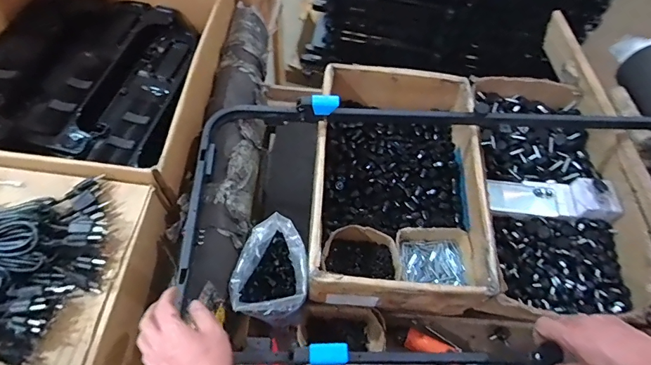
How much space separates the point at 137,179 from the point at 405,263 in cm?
56.6

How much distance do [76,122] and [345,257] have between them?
0.644 meters

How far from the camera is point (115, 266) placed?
0.662 metres

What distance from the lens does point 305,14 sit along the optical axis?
2.088 m

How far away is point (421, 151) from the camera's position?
102.3cm

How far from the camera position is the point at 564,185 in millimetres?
948

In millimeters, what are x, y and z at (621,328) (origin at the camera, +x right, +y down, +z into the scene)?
(373, 184, 520)

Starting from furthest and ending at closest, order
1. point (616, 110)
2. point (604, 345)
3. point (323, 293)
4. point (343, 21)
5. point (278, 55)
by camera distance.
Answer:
1. point (343, 21)
2. point (278, 55)
3. point (616, 110)
4. point (323, 293)
5. point (604, 345)

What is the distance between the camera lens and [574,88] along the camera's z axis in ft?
3.391

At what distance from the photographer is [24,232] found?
25.25 inches

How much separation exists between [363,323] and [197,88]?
60.3cm

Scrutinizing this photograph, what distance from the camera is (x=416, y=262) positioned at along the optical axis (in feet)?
2.963

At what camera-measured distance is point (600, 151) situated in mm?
994

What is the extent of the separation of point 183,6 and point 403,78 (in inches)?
24.80

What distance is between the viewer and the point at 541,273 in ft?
2.900

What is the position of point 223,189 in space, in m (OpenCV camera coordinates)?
(-0.195, 0.013, 0.788)

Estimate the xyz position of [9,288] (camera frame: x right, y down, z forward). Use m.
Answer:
(-0.470, 0.157, 0.614)

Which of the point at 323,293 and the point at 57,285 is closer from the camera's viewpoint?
the point at 57,285

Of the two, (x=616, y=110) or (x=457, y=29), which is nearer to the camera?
(x=616, y=110)

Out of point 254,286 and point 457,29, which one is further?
point 457,29

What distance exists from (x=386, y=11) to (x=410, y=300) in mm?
1364

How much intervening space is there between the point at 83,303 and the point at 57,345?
2.54 inches

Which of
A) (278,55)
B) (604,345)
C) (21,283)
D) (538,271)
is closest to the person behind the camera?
(604,345)
